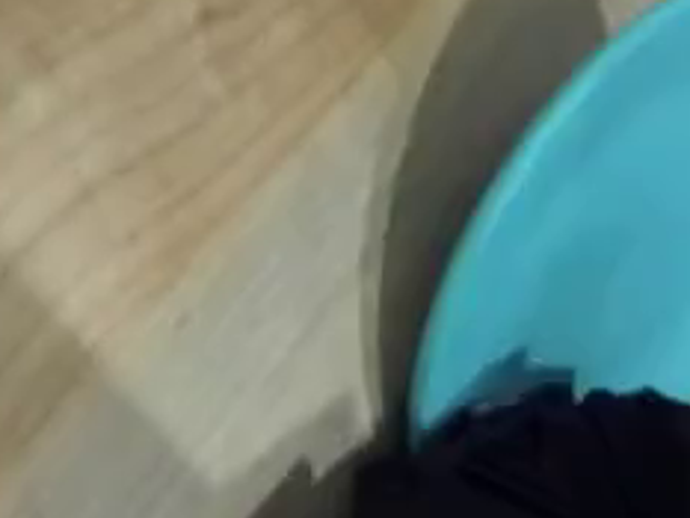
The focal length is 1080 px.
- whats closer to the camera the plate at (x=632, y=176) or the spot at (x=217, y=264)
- the spot at (x=217, y=264)
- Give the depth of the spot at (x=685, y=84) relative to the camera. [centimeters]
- 18.1 cm
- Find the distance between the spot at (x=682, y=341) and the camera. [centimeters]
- 21.0 cm
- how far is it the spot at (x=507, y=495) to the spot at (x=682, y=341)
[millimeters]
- 70 mm
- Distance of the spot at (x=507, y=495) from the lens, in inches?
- 6.2 in
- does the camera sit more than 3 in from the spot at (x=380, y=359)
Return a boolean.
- true
